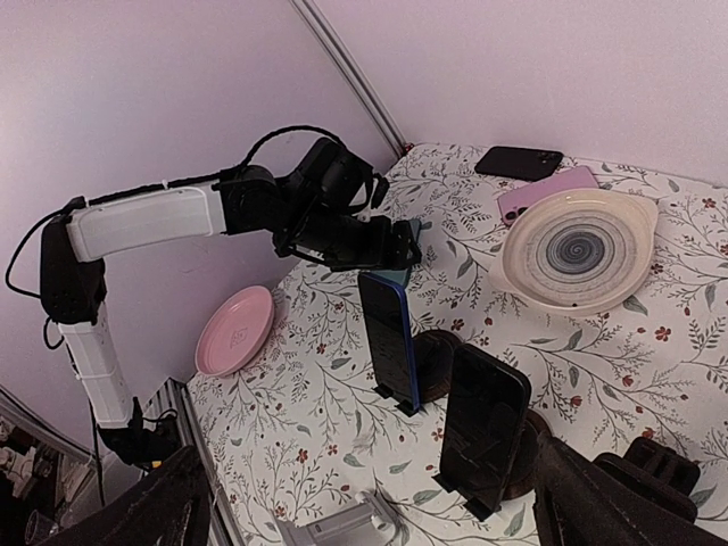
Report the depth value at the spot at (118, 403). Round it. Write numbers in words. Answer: forty-four centimetres
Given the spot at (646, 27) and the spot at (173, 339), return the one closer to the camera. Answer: the spot at (646, 27)
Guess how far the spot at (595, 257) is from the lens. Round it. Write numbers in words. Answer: thirty-eight centimetres
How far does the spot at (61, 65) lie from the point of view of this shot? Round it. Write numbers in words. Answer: forty-six centimetres
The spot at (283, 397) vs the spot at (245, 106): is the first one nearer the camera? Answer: yes
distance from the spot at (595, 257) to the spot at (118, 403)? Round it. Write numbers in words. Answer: sixty-four centimetres
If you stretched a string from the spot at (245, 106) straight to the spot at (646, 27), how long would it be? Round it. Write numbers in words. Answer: sixty-six centimetres
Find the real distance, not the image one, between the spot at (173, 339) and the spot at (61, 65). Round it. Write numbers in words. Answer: fifty-eight centimetres
